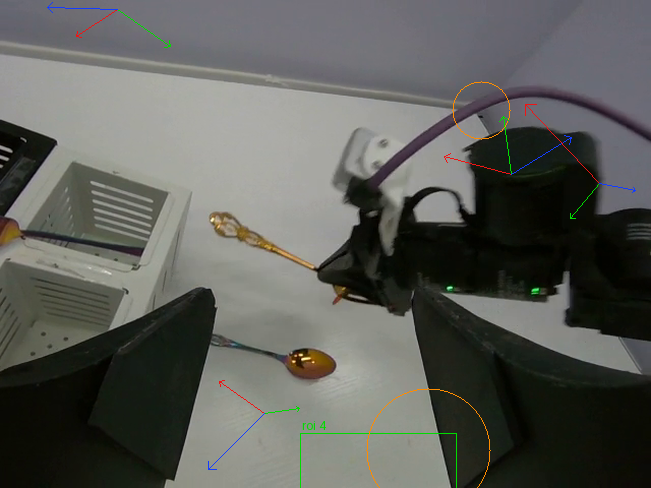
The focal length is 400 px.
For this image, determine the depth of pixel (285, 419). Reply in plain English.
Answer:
The depth is 39.9cm.
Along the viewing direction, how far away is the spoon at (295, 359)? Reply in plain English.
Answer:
It's 42.0cm away.
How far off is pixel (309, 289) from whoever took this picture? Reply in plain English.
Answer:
Close to 48.7cm.
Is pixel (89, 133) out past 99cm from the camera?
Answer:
No.
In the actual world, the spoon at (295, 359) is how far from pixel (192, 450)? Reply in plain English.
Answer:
Best guess: 12.7cm.
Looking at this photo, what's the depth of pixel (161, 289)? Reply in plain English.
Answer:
Its depth is about 34.8cm.
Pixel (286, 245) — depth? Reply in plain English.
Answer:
The depth is 50.5cm.
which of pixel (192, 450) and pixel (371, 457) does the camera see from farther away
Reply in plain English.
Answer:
Pixel (371, 457) is further away.
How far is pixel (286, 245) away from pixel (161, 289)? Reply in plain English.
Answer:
They're about 18.7cm apart.
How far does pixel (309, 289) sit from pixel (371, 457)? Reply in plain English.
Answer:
About 19.6cm, straight-line.
